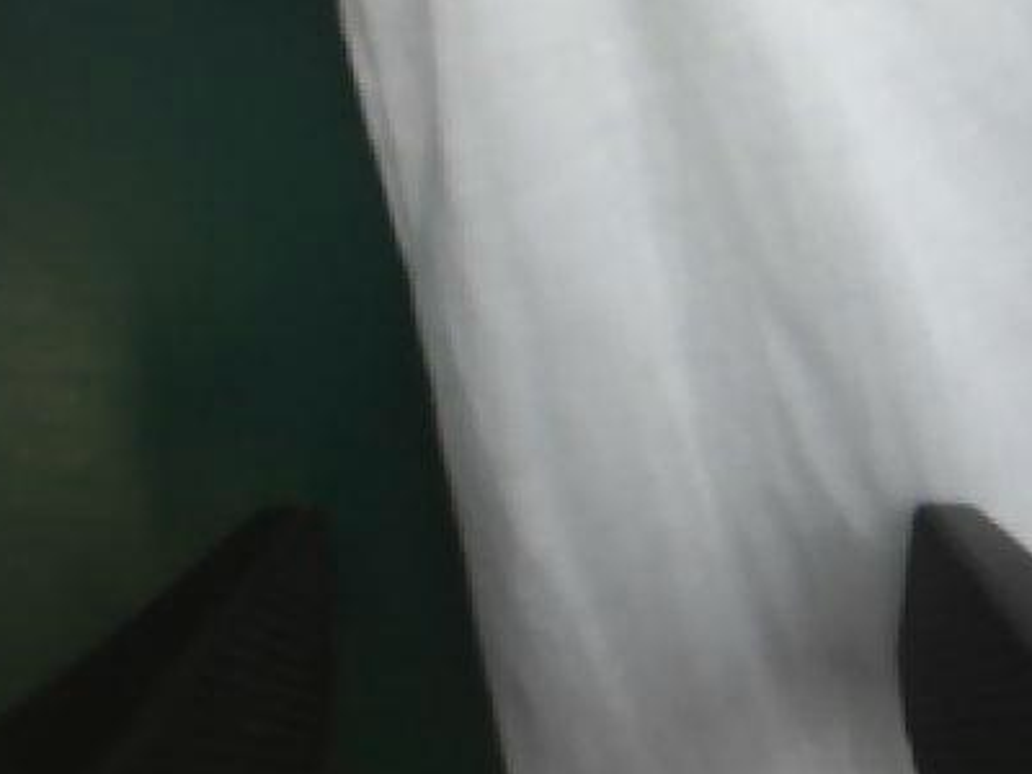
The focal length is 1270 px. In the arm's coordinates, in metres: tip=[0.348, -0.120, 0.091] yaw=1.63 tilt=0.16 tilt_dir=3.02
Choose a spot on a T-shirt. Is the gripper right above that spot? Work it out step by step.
T-shirt: at (899, 107)
Spot straight below the gripper: (632, 587)
Offset right in the picture ≈ 0.027 m
Offset up in the picture ≈ 0.044 m
Picture right, in the arm's axes = (cos(yaw), sin(yaw)) = (cos(1.63), sin(1.63)) = (-0.059, 0.998)
Picture up, in the arm's axes = (-sin(yaw), cos(yaw)) = (-0.998, -0.059)
Move = offset right × picture right + offset up × picture up = 0.027 × (-0.059, 0.998) + 0.044 × (-0.998, -0.059) = (-0.046, 0.024) m
Target = tip + move = (0.348, -0.120) + (-0.046, 0.024) = (0.302, -0.096) m
Length of the move = √((-0.046)² + 0.024²) = 0.052 m
Lined up (within 0.02 m)? 0.052 ≥ 0.02, so no
